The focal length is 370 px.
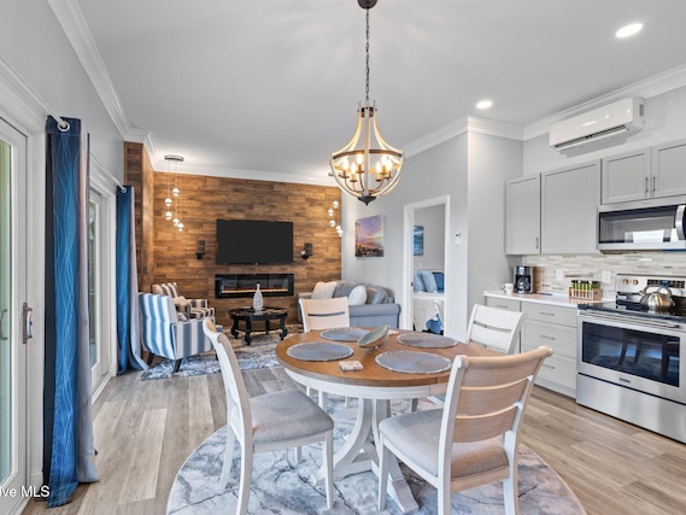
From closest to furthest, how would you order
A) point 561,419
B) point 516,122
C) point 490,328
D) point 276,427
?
point 276,427, point 490,328, point 561,419, point 516,122

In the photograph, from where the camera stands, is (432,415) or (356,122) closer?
(432,415)

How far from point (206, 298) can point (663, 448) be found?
229 inches

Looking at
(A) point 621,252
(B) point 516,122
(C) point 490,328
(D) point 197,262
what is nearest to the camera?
(C) point 490,328

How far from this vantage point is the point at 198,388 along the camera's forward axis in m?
3.49

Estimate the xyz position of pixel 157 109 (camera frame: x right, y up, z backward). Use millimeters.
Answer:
(-1933, 1538, -3790)

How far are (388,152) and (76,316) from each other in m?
2.04

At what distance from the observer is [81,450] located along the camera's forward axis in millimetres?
1988

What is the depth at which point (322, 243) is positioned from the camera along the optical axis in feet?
23.6

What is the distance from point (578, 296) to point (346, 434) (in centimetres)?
272

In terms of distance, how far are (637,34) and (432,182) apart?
2368mm

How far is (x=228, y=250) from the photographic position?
6352 mm

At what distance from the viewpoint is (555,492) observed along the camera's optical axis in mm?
2028

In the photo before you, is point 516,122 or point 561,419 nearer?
point 561,419

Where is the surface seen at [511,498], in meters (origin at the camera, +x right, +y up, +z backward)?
(0.68, -0.98, -1.55)

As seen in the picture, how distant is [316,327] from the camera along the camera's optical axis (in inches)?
118

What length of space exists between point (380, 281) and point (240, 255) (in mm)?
2459

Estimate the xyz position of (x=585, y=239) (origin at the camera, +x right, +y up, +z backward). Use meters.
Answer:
(2.27, 0.17, -3.63)

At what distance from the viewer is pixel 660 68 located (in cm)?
310

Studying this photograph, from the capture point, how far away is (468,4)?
7.51 feet

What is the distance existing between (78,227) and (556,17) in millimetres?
3160

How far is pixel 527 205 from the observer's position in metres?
4.16

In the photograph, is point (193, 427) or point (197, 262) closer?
point (193, 427)
